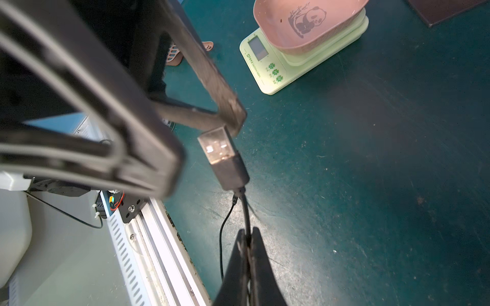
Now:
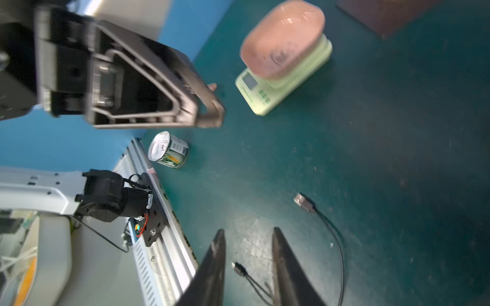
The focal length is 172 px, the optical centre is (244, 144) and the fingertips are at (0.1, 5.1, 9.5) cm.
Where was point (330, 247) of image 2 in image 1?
[333, 253]
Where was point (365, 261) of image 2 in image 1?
[367, 272]
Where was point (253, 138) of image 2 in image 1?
[256, 121]
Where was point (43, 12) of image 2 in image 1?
out of view
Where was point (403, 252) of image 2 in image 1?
[408, 269]
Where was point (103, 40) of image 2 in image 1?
out of view
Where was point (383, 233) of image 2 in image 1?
[391, 248]
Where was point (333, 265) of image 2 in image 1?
[334, 271]
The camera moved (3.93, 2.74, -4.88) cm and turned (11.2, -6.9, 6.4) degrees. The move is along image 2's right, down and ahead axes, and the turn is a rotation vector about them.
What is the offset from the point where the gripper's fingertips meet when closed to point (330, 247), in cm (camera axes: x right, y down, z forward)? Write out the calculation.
Same point in image 1: (333, 253)
Lens distortion: small
With the camera's turn undone = (333, 253) rotated by (-11.2, 6.9, -6.4) degrees = (397, 305)
Disparity in x = 397 - 330 = 67 px
Pixels from centre = 397 - 244 = 153 px
Depth = (focal length × move right - pixels from centre × move ahead) / disparity = (172 × 3.93 - 153 × (-4.88)) / 67 = (675.96 - (-746.64)) / 67 = 1422.6 / 67 = 21.2 cm
Right of the camera ≈ 10.6 cm
Down from the camera ≈ 11.9 cm
Offset = (right, down, depth) - fingertips = (10.6, 11.9, 21.2) - (0.1, 5.1, 9.5) = (10.5, 6.8, 11.7) cm
Would the fingertips close on that exact spot? no
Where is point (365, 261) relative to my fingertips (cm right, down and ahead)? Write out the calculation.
Same point in image 1: (367, 272)
Lens distortion: small
With the camera's turn undone = (367, 272) rotated by (-11.2, 6.9, -6.4) degrees = (453, 334)
Disparity in x = 453 - 365 = 88 px
Pixels from centre = 453 - 244 = 209 px
Depth = (focal length × move right - pixels from centre × move ahead) / disparity = (172 × 3.93 - 209 × (-4.88)) / 88 = (675.96 - (-1019.92)) / 88 = 1695.88 / 88 = 19.3 cm
Right of the camera ≈ 13.6 cm
Down from the camera ≈ 12.3 cm
Offset = (right, down, depth) - fingertips = (13.6, 12.3, 19.3) - (0.1, 5.1, 9.5) = (13.5, 7.2, 9.8) cm
Would the fingertips close on that exact spot? no
